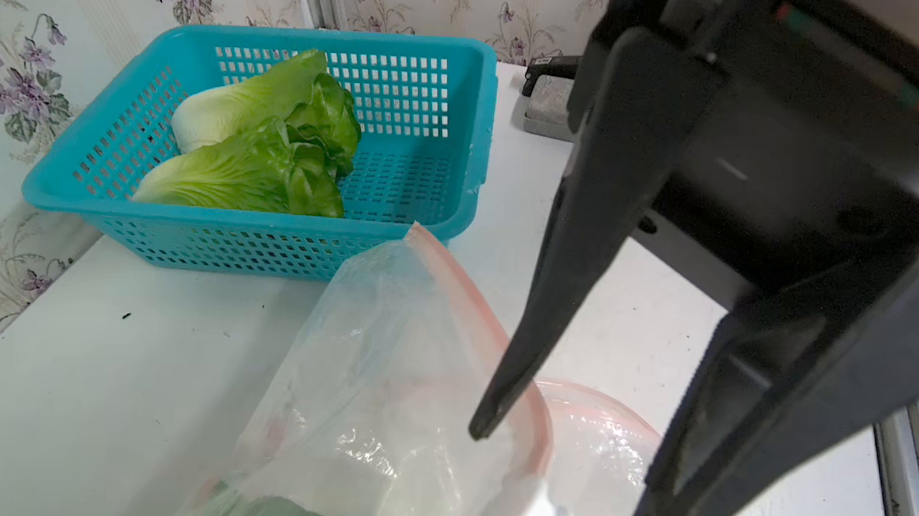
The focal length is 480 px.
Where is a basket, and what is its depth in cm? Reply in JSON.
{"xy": [422, 84], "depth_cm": 51.4}
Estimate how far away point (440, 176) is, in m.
0.526
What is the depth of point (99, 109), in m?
0.427
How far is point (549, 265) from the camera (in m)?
0.100
